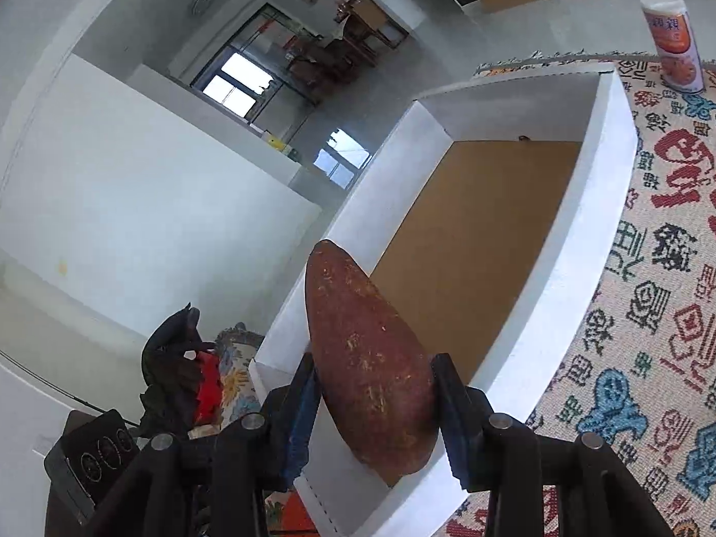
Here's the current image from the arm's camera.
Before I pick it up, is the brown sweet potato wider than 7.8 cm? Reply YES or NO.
NO.
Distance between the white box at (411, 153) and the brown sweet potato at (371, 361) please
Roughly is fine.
About 40 cm.
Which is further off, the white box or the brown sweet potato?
The white box.
